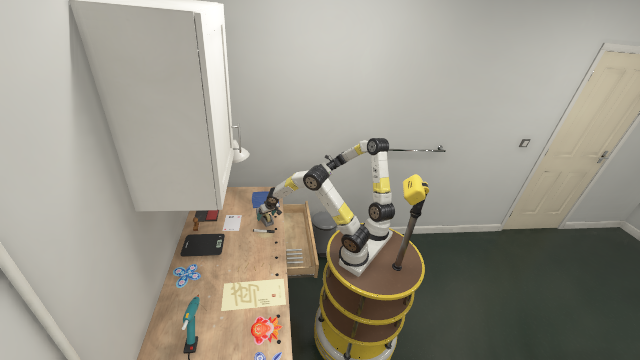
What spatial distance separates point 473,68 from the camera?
234.1cm

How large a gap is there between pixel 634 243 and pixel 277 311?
14.831 feet

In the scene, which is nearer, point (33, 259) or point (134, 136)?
point (33, 259)

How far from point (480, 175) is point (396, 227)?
1.001 m

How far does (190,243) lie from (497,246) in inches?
124.13

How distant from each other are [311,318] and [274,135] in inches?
59.13

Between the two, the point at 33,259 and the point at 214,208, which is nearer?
the point at 33,259

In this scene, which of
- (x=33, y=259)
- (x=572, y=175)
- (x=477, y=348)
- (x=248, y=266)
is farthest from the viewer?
(x=572, y=175)

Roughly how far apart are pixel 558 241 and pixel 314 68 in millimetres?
3456

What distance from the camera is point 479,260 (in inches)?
119.57

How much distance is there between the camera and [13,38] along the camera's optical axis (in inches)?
23.96

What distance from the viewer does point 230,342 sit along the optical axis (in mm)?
1259

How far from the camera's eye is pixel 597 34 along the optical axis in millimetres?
2333

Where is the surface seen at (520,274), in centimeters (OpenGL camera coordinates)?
(200.7, -94.6, -292.8)

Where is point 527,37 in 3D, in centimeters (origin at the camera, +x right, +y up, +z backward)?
(160.7, 110.4, -226.6)

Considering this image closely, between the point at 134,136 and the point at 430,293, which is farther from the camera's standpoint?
the point at 430,293

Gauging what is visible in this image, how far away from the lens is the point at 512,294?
271.1 centimetres

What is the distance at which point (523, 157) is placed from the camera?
2924 mm

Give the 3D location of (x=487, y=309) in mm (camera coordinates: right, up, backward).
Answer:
(1459, -1128, -2549)

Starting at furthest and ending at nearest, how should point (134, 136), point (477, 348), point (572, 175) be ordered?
point (572, 175) > point (477, 348) > point (134, 136)

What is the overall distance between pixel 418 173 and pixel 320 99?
1238mm

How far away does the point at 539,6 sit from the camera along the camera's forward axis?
2.152 metres

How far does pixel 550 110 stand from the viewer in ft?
8.741
